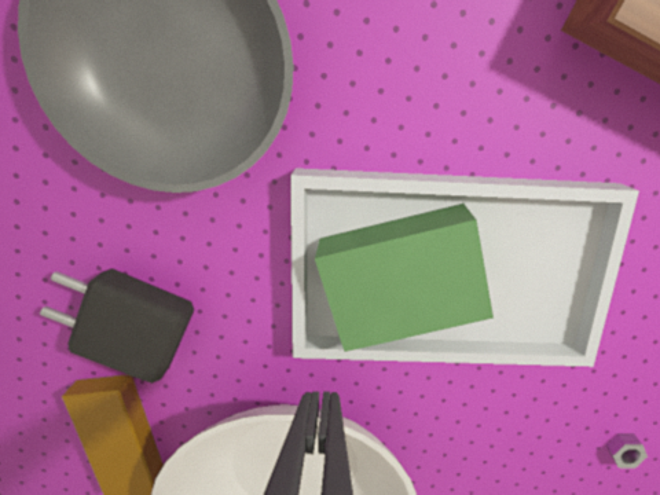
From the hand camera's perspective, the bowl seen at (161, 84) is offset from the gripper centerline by 7.9cm up.
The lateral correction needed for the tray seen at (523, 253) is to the right.
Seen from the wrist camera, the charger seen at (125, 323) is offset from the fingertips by 9.1cm left.
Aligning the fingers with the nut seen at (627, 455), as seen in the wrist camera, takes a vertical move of 11.3cm down.
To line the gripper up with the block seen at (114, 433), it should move 11.0cm left and 8.1cm down.
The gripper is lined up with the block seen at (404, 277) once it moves 2.8cm right and 0.7cm up.
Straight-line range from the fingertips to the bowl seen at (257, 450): 14.4cm.
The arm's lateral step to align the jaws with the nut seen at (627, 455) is 15.5cm right.
